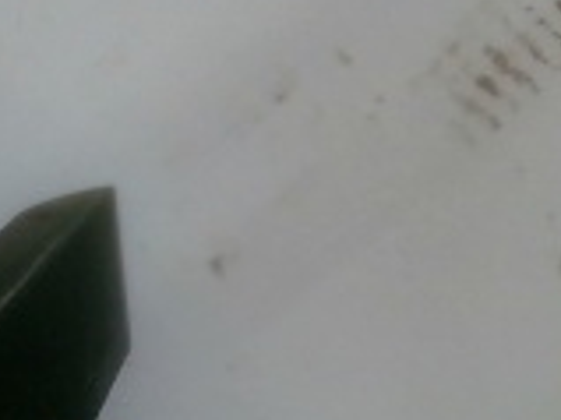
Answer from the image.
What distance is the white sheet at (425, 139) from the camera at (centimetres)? around 31.4 centimetres
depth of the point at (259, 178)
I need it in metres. around 0.325 metres
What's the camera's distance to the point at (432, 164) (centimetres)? around 31.3 centimetres
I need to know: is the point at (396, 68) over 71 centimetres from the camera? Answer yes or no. no
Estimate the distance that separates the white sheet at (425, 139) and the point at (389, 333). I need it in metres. around 0.081 metres
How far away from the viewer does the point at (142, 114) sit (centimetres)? around 33.6 centimetres
